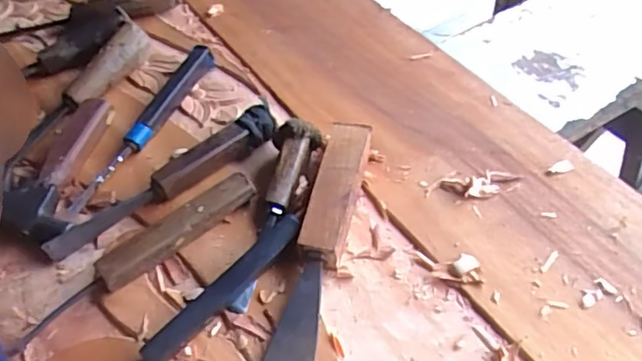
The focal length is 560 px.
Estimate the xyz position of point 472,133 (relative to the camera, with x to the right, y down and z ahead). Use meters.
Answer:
(0.144, -0.045, 0.530)

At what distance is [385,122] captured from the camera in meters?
0.55

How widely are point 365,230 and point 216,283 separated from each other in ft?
0.42

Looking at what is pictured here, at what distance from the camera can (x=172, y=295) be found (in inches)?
17.49

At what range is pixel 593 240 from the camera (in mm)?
445

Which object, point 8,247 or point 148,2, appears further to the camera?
point 148,2

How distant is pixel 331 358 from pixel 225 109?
0.28m

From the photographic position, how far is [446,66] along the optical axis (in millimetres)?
592

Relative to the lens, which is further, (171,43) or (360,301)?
(171,43)

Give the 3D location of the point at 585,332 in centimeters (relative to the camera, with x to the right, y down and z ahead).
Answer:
(19.1, 11.0, 39.7)

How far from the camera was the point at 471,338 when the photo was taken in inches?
15.96

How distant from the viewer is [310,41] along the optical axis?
2.078 feet

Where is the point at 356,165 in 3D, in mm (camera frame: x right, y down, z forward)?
(29, -13, 468)

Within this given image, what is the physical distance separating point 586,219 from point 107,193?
1.354 ft

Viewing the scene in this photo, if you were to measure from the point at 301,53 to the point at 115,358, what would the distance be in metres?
0.36

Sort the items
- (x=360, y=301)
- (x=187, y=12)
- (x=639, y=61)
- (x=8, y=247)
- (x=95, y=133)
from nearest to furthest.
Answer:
(x=360, y=301), (x=8, y=247), (x=95, y=133), (x=639, y=61), (x=187, y=12)

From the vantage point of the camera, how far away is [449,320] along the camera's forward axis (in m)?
0.42

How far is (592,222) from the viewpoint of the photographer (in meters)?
0.46

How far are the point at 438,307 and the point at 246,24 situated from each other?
0.41 metres

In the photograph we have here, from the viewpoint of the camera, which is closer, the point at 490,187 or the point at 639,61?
the point at 490,187

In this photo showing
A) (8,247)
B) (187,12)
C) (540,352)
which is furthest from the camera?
(187,12)

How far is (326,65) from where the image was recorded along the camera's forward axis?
59.8 cm

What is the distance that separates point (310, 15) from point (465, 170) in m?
0.28
